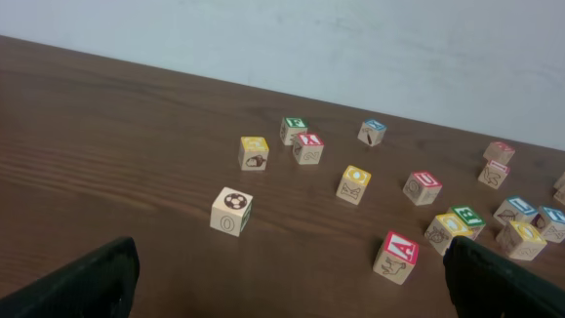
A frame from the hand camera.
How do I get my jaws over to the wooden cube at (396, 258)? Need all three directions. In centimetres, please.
right by 9.7 cm; down by 14.6 cm; forward by 13.8 cm
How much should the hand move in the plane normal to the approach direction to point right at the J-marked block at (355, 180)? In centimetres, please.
right by 7.7 cm; down by 12.9 cm
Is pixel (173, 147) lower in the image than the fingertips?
no
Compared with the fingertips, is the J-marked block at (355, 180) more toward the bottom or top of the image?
top
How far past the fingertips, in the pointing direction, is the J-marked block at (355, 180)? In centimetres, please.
~24.1 cm
